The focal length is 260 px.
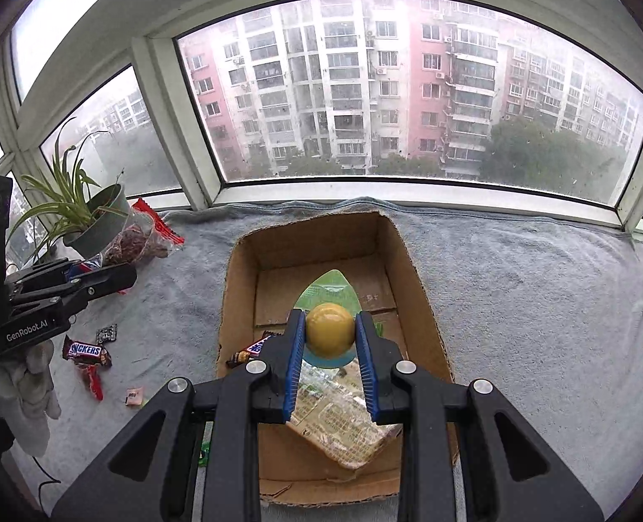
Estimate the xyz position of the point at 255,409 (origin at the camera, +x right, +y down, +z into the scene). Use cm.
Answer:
(-2.0, 4.5, 6.7)

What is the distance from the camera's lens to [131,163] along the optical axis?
16.27 inches

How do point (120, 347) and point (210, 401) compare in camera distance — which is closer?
point (210, 401)

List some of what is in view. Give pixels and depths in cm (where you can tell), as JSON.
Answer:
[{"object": "red wrapper", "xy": [93, 380]}, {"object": "open cardboard box", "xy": [422, 298], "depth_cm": 20.1}, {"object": "green-backed pack", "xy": [329, 334], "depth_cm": 11.2}, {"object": "clear noodle-like packet", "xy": [347, 428]}]

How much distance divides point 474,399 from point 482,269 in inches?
10.57

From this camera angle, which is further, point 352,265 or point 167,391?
point 352,265

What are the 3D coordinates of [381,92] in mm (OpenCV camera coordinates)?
(78, -219, 279)

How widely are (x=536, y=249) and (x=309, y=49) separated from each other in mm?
414

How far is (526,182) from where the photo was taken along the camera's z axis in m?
0.317

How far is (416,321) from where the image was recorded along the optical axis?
0.703 ft

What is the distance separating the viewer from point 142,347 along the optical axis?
0.266 meters

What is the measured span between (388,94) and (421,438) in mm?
353

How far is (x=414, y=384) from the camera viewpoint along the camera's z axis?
2.74 inches

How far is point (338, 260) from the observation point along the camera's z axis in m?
0.312

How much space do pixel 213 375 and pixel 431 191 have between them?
38.2 cm

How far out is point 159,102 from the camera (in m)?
0.263

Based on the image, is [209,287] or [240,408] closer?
[240,408]

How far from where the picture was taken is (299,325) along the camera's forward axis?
111 millimetres
